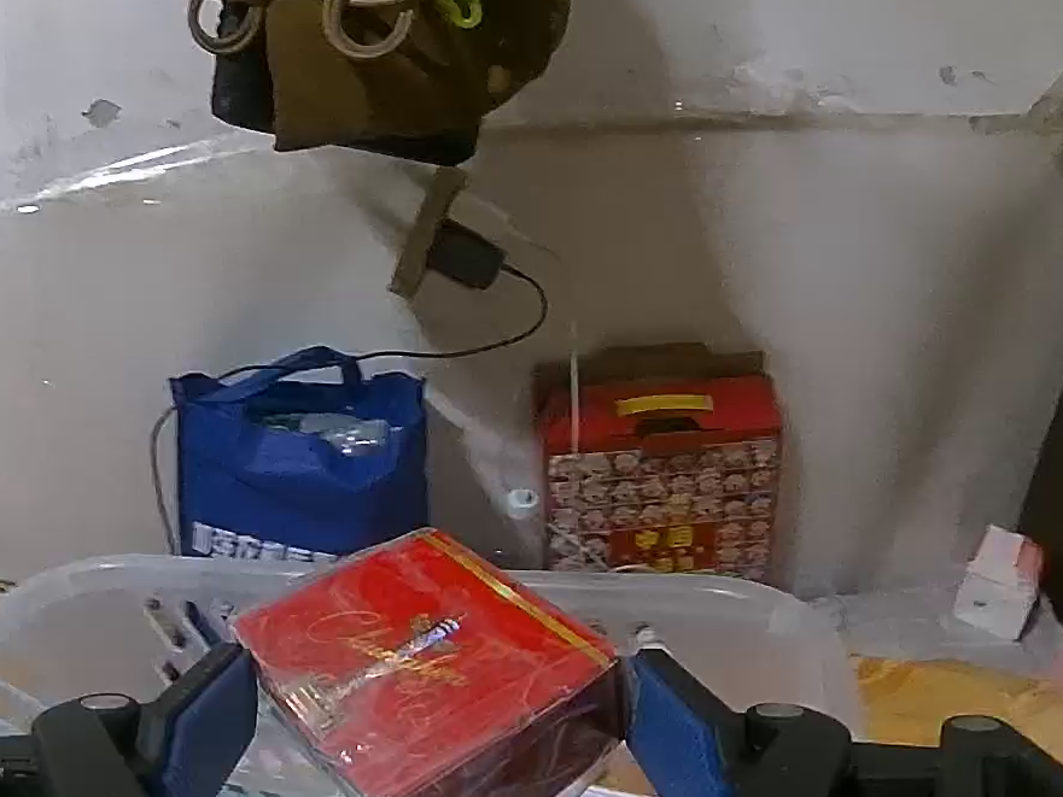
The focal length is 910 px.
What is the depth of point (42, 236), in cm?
87.8
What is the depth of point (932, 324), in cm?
94.0
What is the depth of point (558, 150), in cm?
87.4
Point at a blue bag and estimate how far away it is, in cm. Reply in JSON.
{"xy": [261, 491], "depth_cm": 83.1}
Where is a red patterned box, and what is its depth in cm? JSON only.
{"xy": [502, 703], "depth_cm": 11.7}
